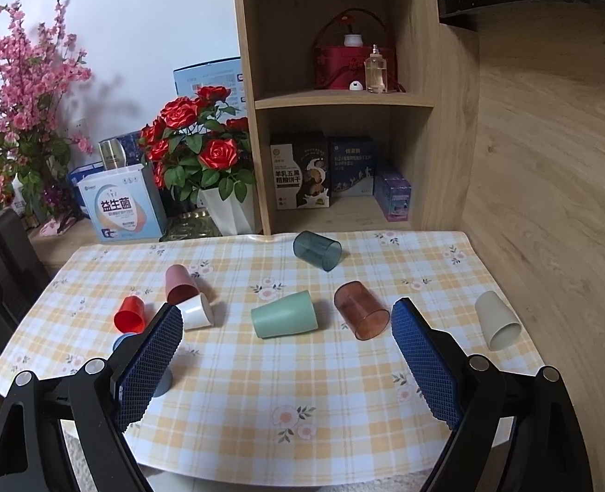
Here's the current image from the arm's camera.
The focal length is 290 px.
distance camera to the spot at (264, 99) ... 57.0 cm
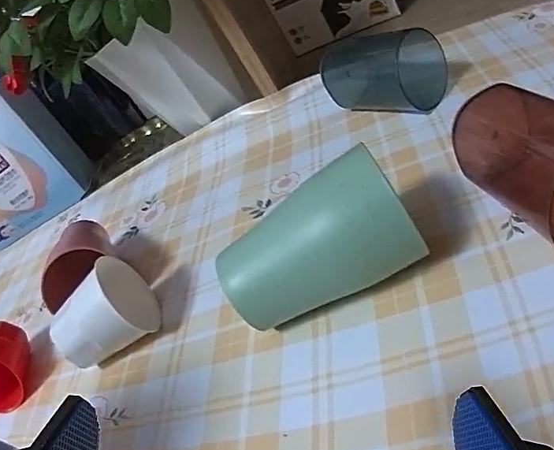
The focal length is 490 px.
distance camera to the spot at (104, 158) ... 82.0 cm
